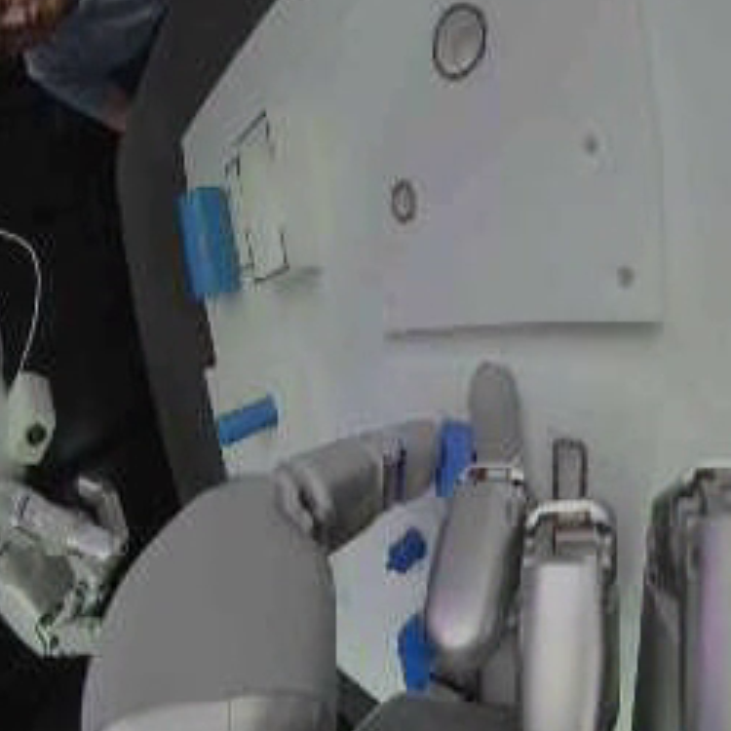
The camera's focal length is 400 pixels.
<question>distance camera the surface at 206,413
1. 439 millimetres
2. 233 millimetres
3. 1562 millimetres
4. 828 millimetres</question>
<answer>1</answer>
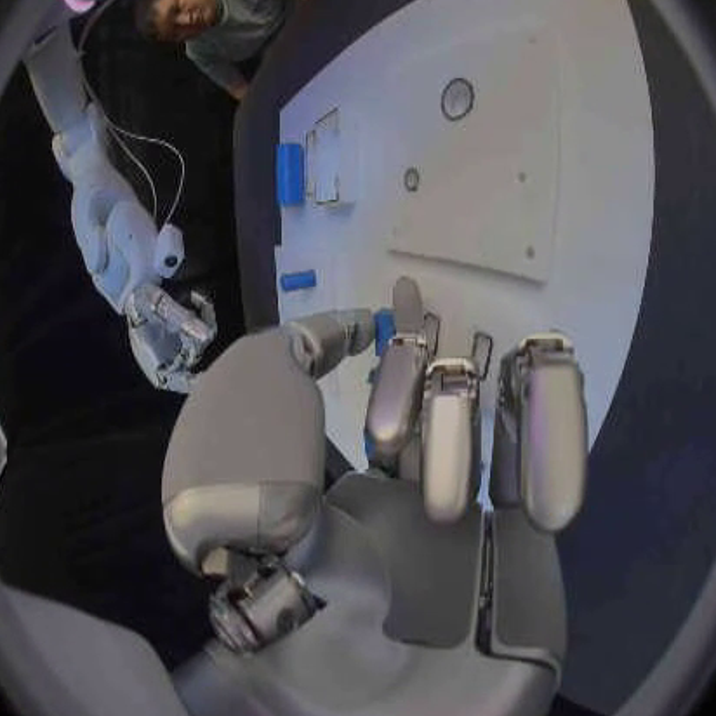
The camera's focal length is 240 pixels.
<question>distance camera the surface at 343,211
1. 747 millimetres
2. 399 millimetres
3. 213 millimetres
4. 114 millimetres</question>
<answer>3</answer>
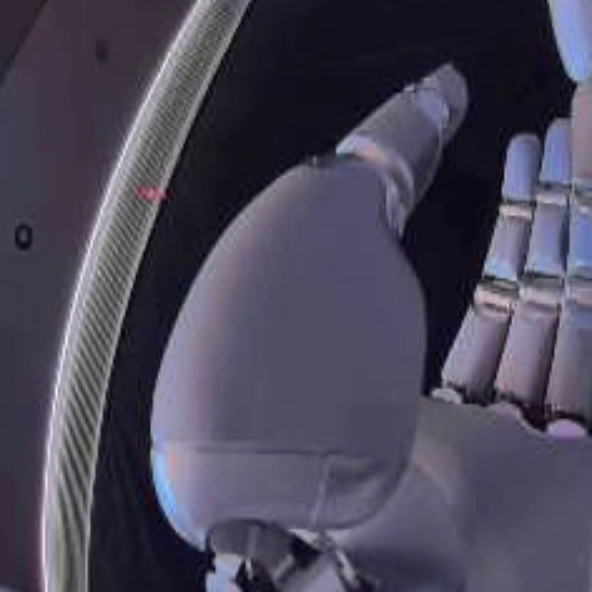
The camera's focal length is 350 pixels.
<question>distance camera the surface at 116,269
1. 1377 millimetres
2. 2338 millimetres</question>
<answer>1</answer>
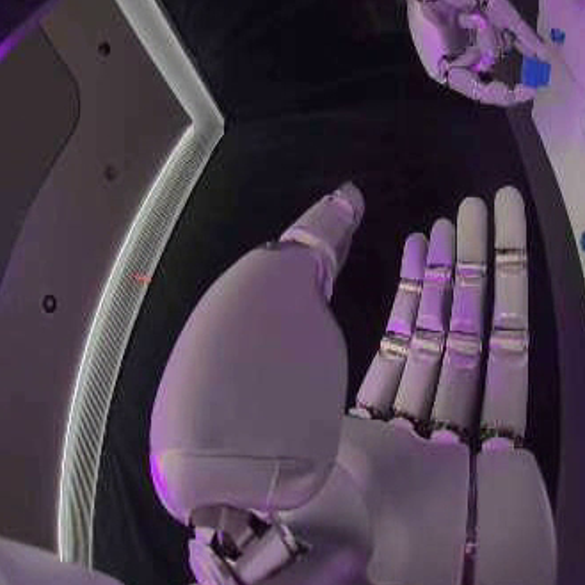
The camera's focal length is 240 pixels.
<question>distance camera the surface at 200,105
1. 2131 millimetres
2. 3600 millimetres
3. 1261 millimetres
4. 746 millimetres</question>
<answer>3</answer>
